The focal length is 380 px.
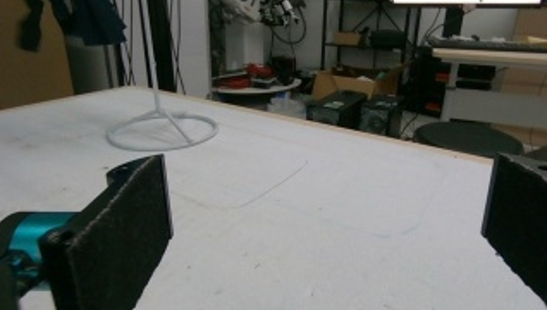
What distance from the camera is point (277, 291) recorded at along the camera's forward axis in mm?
226

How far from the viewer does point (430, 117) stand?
108.14 inches

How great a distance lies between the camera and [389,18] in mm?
3036

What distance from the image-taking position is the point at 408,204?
323 millimetres

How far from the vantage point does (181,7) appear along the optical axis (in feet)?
7.98

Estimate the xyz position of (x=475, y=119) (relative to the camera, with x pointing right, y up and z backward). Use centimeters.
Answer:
(96.4, 16.8, -174.1)

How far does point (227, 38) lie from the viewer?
3.08m

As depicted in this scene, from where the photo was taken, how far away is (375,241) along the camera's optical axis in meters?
0.27

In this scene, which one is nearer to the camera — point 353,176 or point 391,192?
point 391,192

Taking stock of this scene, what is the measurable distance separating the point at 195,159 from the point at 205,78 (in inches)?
96.42

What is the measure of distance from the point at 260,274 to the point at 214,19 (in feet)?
9.60

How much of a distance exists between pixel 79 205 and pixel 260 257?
0.553 ft

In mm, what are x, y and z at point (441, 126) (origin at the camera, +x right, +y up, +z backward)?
(559, 95, -1223)

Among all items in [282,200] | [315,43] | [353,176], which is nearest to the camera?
[282,200]

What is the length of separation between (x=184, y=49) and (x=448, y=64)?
181.7 centimetres

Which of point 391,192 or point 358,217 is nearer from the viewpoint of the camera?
point 358,217

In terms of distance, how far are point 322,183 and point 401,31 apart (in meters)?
2.85

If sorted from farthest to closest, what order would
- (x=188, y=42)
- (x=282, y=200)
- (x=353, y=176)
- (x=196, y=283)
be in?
(x=188, y=42) → (x=353, y=176) → (x=282, y=200) → (x=196, y=283)

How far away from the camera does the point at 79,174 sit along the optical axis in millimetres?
375

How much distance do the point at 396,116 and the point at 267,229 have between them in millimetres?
1701

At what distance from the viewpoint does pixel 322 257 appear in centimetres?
25.6

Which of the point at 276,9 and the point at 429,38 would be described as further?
the point at 276,9

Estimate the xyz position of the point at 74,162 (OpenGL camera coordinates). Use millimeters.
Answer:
(-209, -8, -401)
